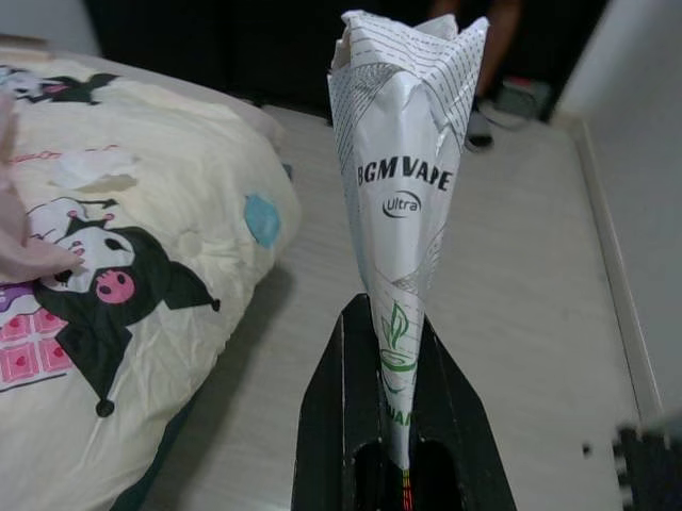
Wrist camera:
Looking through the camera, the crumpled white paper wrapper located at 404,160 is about 7.1 centimeters away.
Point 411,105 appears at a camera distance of 7.3 centimeters.
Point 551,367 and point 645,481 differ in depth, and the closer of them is point 645,481.
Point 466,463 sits 6.3 centimeters from the camera.
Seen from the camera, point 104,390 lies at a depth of 41.9 centimeters.
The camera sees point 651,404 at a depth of 85.1 centimeters.
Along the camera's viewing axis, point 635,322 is 97.3 centimeters out.
